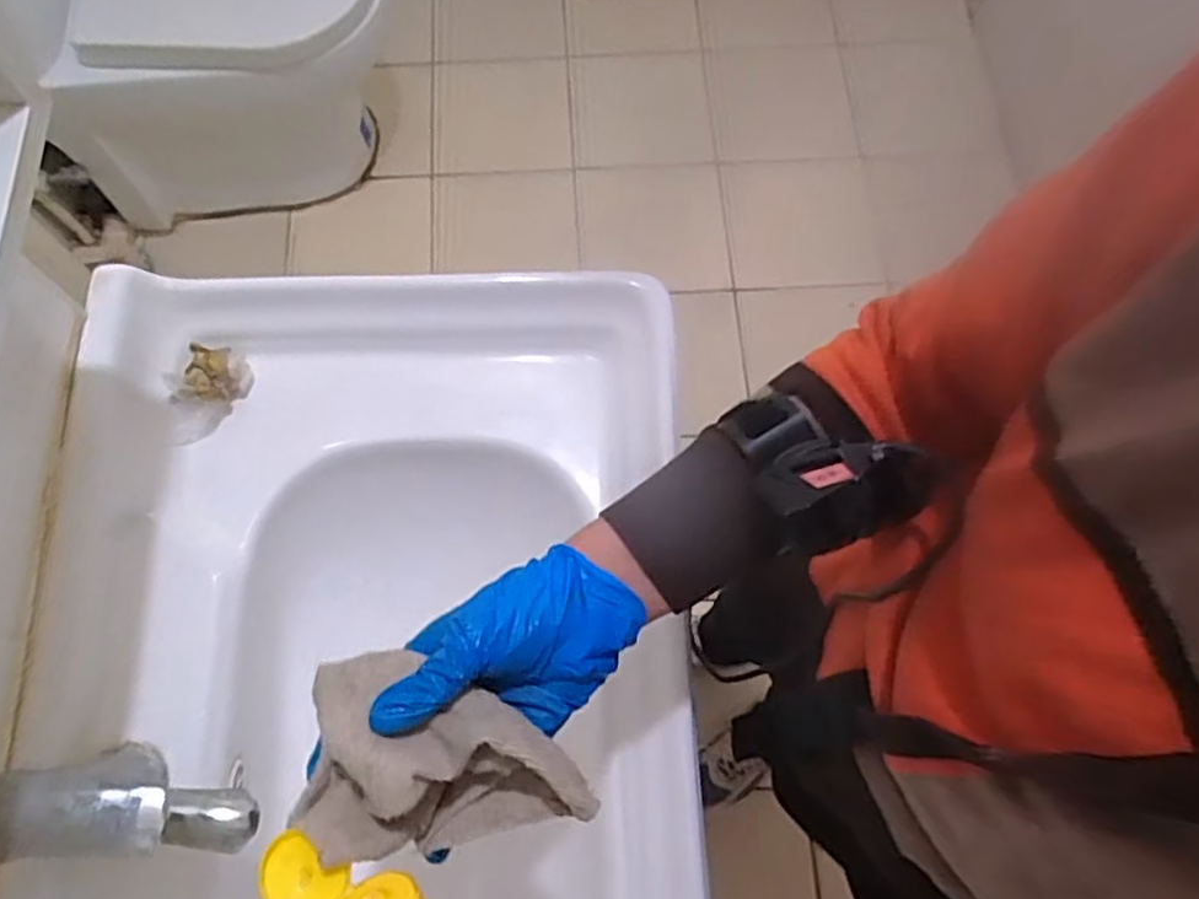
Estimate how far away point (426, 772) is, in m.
0.327
